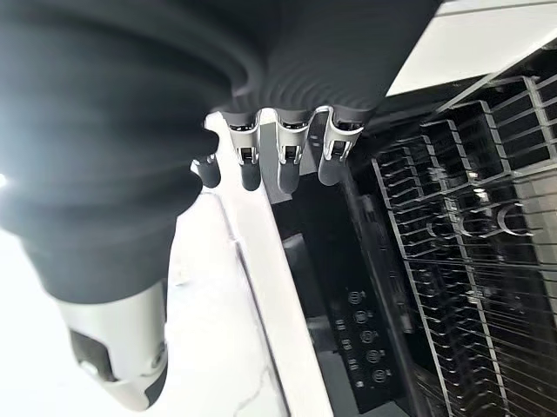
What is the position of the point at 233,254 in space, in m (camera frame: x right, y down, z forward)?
(-0.096, 0.093, 0.836)

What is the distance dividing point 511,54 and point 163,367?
1.896ft

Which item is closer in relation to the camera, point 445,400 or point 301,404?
point 301,404

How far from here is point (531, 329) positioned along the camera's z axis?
0.400 metres

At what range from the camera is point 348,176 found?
13.70 inches

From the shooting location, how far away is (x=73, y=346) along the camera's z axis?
0.067 meters

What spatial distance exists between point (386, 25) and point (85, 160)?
0.216 ft

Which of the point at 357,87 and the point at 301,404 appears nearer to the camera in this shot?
the point at 357,87

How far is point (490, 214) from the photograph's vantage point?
0.390 metres

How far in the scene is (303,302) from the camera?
32.7 cm

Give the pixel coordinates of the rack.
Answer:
(470, 261)

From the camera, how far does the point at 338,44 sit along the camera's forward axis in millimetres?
61

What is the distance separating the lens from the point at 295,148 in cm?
15.8

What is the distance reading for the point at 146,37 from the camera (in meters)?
0.041

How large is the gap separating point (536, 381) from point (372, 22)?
57.6 cm

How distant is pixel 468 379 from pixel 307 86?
52.9cm

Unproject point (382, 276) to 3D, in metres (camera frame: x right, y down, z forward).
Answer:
(0.149, 0.067, 0.351)

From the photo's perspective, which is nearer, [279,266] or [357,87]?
[357,87]
